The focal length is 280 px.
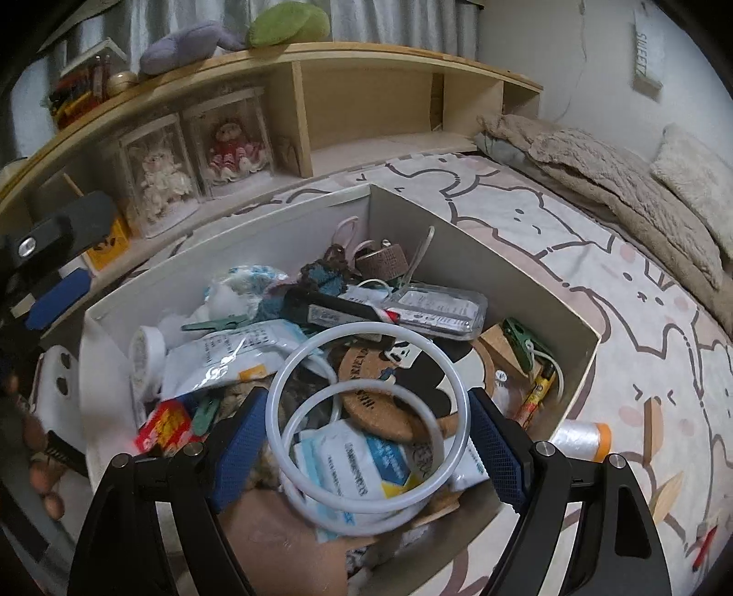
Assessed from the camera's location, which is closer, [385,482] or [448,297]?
[385,482]

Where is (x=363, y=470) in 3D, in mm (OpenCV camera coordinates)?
(-3, 76, 125)

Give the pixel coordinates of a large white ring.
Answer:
(366, 327)

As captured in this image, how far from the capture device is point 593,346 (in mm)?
147

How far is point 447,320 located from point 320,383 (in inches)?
3.55

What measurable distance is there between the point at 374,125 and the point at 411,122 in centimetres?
16.8

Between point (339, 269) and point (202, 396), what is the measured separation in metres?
0.148

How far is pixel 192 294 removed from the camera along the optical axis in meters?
0.216

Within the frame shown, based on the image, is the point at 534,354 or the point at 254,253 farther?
the point at 254,253

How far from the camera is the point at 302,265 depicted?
27.7 centimetres

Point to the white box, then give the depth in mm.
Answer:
(504, 266), 199 mm

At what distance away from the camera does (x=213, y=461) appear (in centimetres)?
6.4

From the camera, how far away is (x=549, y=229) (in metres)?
0.457

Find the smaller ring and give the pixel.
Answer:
[370,384]

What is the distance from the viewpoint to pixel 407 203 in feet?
0.824

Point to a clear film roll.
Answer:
(582, 436)

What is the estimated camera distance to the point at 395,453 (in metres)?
0.132

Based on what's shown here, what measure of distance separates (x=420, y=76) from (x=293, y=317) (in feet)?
3.286

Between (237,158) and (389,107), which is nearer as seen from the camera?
(237,158)

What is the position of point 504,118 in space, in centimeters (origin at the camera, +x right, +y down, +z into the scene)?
(42.5, -61.9, 65.5)

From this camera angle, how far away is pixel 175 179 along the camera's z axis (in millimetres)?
403
